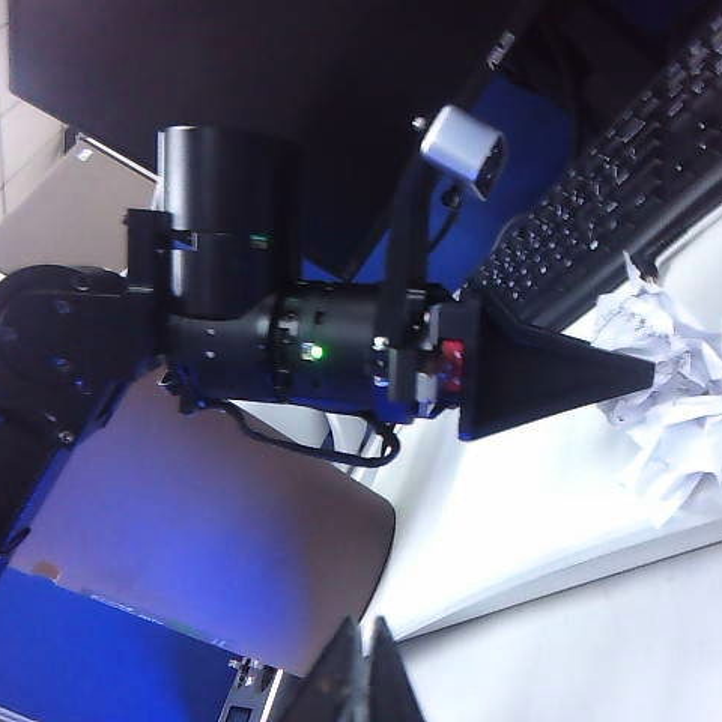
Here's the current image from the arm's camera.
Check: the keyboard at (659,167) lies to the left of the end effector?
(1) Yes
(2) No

2

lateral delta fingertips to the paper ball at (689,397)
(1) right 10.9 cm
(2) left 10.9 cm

1

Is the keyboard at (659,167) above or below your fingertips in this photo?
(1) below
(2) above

2

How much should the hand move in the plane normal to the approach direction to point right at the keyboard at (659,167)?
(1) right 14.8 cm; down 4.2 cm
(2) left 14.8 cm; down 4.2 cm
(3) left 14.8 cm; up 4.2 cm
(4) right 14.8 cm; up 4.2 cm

1

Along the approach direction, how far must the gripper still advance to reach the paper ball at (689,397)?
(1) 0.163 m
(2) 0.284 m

1

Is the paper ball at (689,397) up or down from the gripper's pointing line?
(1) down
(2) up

1

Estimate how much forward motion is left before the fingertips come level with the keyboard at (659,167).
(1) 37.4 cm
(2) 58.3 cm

1

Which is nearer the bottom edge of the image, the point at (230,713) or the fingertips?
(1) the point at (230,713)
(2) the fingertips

1

